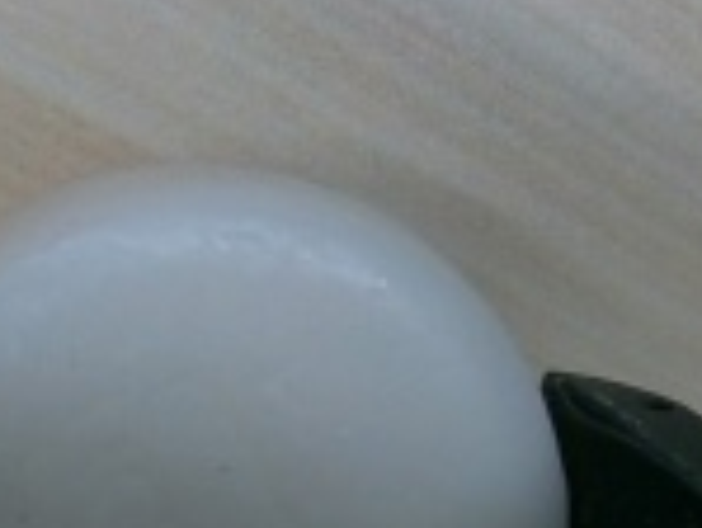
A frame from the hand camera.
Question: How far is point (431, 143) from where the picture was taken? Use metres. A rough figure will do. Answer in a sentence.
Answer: Looking through the camera, point (431, 143) is about 0.12 m away.

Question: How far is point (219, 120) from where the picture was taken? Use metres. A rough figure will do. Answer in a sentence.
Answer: Looking through the camera, point (219, 120) is about 0.12 m away.

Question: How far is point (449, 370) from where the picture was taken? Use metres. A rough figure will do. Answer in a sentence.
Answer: Looking through the camera, point (449, 370) is about 0.08 m away.

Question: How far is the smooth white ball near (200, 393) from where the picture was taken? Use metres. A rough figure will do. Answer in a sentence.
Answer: Looking through the camera, the smooth white ball near (200, 393) is about 0.07 m away.

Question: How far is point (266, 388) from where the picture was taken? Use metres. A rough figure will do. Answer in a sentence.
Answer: Looking through the camera, point (266, 388) is about 0.07 m away.

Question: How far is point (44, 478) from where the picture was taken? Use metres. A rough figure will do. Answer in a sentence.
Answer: Looking through the camera, point (44, 478) is about 0.07 m away.

